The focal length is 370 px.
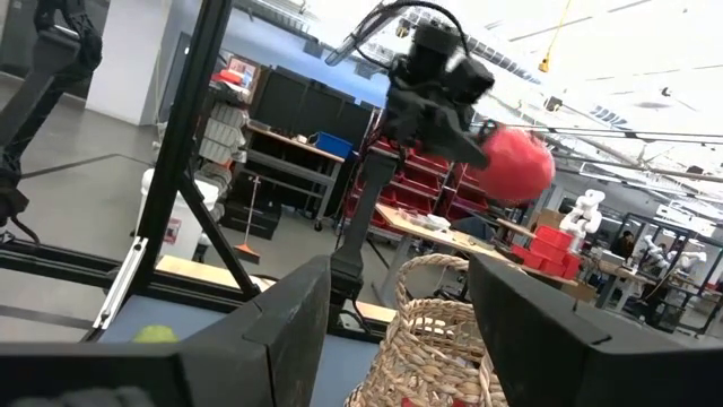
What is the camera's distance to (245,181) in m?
3.674

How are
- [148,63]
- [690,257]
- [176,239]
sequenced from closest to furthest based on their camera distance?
[176,239]
[690,257]
[148,63]

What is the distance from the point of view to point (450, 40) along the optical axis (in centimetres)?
46.7

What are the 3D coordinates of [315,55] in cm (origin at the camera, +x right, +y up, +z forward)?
(-64.9, 205.4, 500.8)

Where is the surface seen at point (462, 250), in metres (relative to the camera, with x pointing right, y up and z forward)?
(0.737, -0.331, 2.703)

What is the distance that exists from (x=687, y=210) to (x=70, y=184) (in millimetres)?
6917

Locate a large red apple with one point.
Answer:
(514, 164)

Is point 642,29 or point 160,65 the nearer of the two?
point 642,29

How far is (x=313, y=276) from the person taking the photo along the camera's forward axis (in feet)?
0.287

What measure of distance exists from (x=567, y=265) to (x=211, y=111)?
2.896 metres

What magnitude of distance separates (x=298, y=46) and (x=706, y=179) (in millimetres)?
5664

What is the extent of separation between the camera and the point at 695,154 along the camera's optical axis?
15.746 feet

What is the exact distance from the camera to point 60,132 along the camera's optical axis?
4182 millimetres

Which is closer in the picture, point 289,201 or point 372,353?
point 372,353

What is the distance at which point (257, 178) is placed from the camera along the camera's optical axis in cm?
367.7

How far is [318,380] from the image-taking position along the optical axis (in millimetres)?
592

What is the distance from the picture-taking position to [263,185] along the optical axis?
3852mm

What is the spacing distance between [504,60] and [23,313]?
4.811 metres
